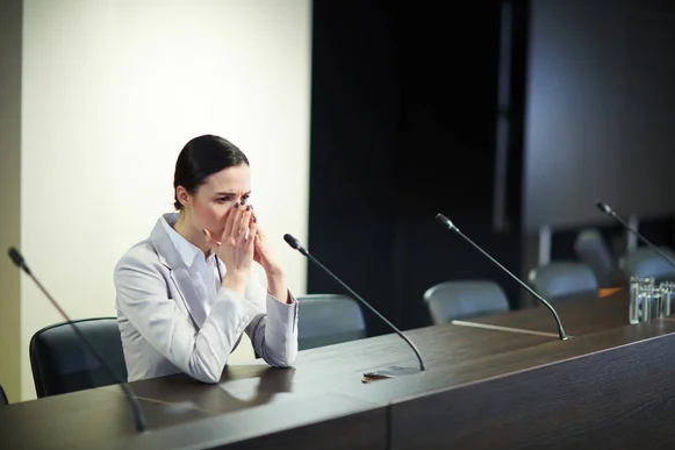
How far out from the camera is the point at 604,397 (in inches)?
102

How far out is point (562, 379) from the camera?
2453mm

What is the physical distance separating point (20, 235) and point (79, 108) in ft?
1.68

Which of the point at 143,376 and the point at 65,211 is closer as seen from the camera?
the point at 143,376

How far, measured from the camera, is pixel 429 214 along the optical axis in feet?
19.4

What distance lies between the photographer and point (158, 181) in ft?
13.6

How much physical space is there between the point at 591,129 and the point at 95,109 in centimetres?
300

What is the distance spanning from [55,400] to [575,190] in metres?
4.05

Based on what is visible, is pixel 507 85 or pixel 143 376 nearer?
pixel 143 376

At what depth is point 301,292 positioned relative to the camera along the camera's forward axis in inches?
193

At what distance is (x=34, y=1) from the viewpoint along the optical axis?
143 inches

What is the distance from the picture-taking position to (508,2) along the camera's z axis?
17.5 feet

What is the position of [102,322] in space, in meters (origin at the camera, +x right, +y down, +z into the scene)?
(-0.65, 0.27, 2.85)

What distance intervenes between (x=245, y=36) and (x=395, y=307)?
218 cm

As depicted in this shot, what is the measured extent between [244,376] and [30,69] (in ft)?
5.66

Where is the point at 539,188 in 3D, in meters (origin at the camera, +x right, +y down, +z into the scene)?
(1.06, -0.19, 5.43)

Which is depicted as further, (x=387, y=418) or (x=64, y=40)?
(x=64, y=40)

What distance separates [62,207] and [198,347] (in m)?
1.66

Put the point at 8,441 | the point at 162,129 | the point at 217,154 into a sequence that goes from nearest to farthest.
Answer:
the point at 8,441, the point at 217,154, the point at 162,129

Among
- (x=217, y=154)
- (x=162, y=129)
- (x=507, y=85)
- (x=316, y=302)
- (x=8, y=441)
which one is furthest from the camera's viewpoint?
(x=507, y=85)

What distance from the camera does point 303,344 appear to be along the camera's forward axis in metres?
3.30

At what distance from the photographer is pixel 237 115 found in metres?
4.42

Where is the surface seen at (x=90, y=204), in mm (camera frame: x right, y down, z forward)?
(-929, -78, 3893)
